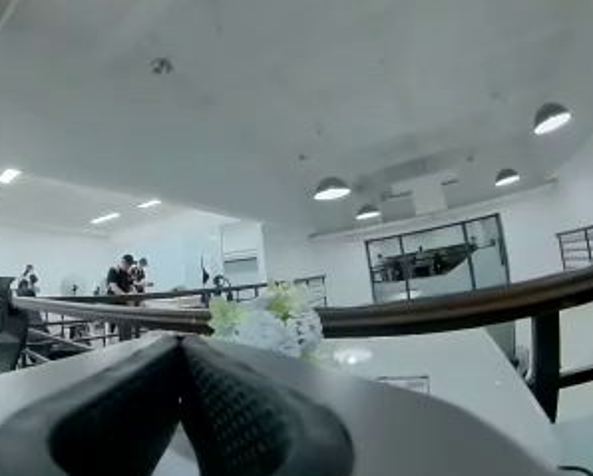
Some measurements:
I'd like the distance from the camera to the spot at pixel (8, 20). Give it in centimeters.

Around 138 cm.

Depth-wise, how much farther is the spot at pixel (450, 68) than the spot at pixel (158, 2), in centimeters?

The gap is 206 cm.

Please identify which of the spot at pixel (331, 114) and the spot at pixel (243, 335) is nearest the camera.

The spot at pixel (243, 335) is nearer.

